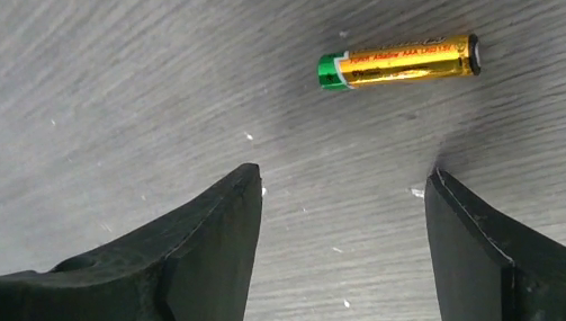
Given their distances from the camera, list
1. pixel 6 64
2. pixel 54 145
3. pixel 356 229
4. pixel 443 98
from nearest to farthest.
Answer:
pixel 443 98, pixel 356 229, pixel 6 64, pixel 54 145

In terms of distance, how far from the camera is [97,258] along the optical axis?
0.285 ft

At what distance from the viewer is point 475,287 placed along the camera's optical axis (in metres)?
0.090

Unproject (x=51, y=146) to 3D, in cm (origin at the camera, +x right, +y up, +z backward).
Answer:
(-10.3, 0.7, -23.5)

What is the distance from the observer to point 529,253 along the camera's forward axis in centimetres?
8.0

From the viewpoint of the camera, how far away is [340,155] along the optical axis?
0.158 meters

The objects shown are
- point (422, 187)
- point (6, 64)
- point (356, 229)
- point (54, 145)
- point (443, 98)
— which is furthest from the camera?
point (54, 145)

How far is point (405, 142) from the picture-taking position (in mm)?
143

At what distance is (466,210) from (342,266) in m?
0.095

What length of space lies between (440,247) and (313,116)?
56 mm

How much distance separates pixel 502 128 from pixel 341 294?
10.8 cm

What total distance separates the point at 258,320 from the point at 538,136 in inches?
6.81

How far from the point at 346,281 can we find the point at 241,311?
7.5cm

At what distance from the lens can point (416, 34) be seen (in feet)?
0.395

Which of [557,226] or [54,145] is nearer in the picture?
[557,226]

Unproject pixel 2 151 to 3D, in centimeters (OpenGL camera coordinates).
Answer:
(-13.5, 0.5, -25.8)

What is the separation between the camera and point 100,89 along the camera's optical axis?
19.4cm

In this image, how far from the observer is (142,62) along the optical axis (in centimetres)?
17.4

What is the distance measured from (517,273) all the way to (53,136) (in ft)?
0.689

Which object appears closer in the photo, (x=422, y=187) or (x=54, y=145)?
(x=422, y=187)

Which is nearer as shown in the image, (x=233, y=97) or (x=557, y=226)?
(x=557, y=226)

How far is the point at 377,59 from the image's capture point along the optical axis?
0.124m

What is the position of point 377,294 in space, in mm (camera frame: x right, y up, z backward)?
(38, -53, -195)
